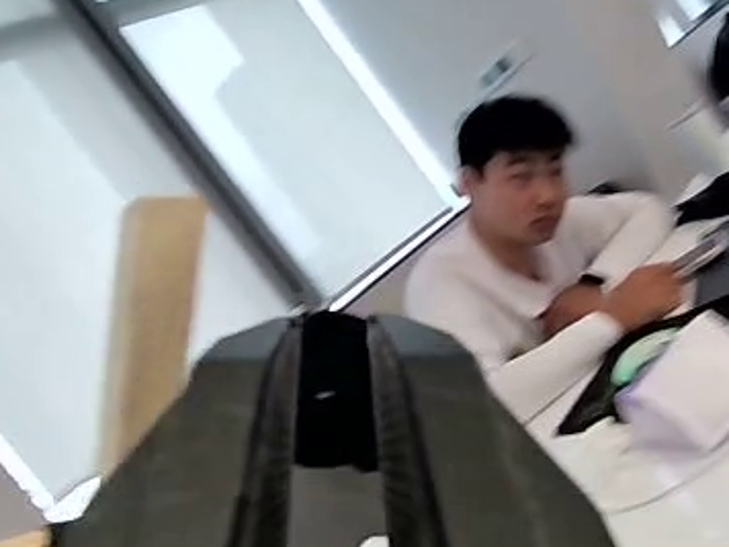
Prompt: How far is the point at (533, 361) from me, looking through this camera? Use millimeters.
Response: 948 mm.

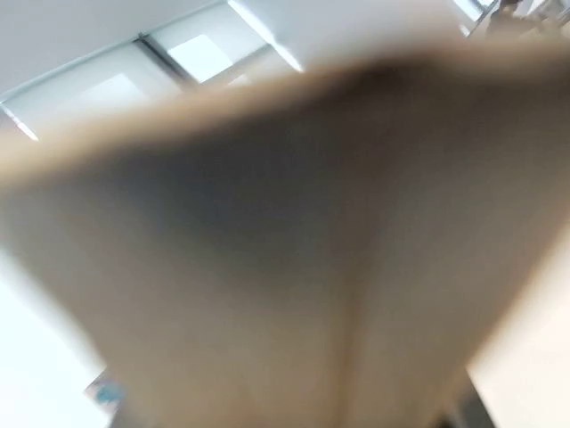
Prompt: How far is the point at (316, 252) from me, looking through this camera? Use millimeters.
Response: 87 mm.

